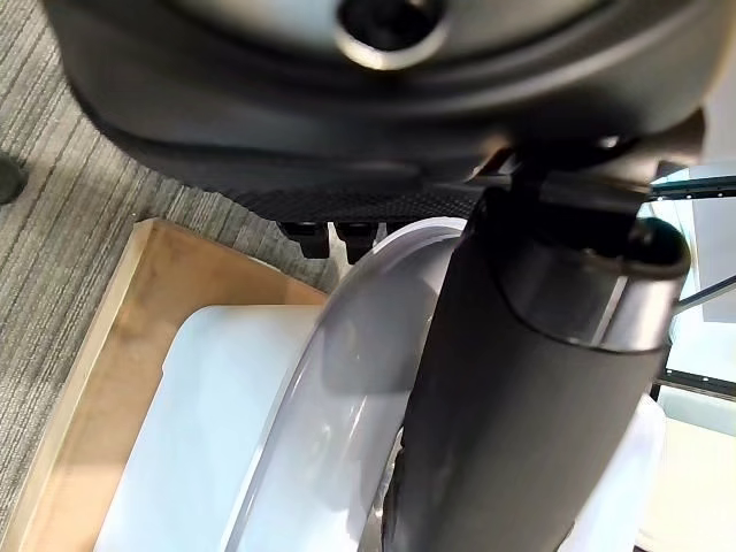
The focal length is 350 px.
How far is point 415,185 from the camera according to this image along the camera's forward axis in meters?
0.06

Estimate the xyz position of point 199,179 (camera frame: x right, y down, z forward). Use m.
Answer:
(-0.033, -0.019, 0.061)

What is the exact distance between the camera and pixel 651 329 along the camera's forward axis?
58mm

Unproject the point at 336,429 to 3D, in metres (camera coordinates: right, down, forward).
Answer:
(-0.015, 0.043, 0.107)

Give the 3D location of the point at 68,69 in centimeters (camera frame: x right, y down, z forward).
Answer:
(-4.3, -3.0, 4.7)

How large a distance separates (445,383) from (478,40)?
0.06m

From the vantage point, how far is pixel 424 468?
3.10 inches

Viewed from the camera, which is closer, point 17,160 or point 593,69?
point 593,69

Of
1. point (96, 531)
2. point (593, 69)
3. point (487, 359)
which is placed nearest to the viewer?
point (593, 69)

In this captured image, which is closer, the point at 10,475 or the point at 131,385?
the point at 131,385

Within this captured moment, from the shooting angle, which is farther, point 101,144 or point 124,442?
point 101,144

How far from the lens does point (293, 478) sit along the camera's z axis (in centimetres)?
10.5

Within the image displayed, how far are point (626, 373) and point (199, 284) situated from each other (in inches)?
14.77

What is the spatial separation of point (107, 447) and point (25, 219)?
261 millimetres

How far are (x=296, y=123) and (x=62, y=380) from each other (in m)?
0.53

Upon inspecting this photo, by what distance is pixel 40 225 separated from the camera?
0.38m

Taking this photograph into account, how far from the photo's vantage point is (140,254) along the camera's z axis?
340 millimetres

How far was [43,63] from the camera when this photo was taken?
0.36m

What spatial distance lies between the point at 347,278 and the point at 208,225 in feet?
1.43

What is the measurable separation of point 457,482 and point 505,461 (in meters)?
0.01

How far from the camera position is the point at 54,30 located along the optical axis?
4.3 centimetres

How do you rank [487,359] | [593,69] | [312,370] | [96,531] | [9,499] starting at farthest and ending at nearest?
[9,499] > [96,531] > [312,370] > [487,359] > [593,69]

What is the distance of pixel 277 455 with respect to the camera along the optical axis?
105mm
